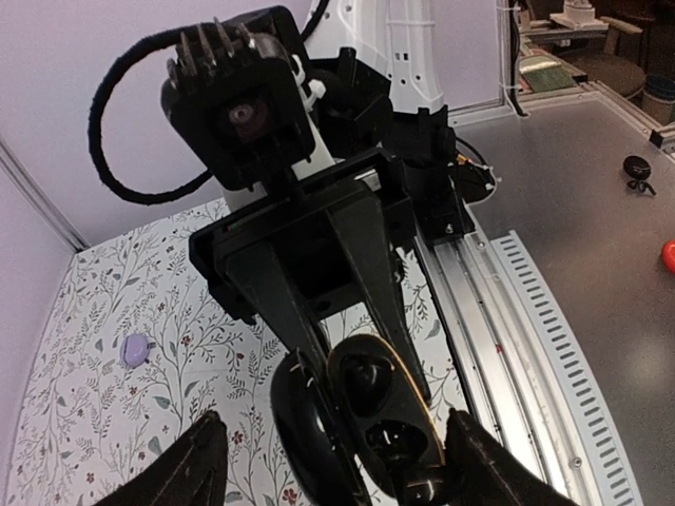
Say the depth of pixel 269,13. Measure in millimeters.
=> 173 mm
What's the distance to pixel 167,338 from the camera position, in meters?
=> 0.456 m
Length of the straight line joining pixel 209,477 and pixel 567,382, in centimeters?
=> 34.2 cm
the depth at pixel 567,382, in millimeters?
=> 286 mm
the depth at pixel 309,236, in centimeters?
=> 14.4 cm
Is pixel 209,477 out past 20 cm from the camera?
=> No
